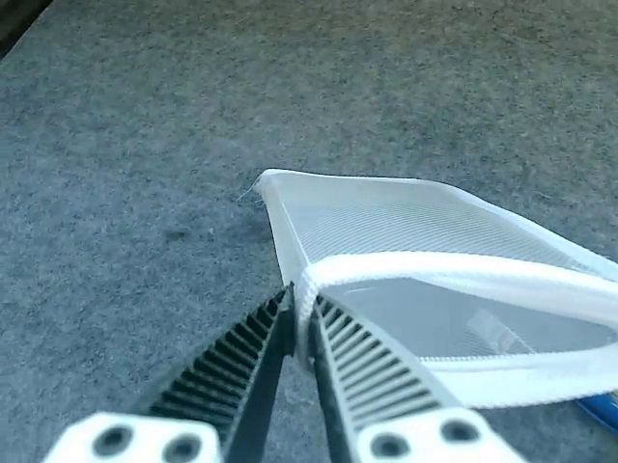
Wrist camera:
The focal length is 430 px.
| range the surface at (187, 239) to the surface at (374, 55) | 230 millimetres |
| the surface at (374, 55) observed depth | 390 millimetres |
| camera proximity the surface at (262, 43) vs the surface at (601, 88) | the surface at (601, 88) |
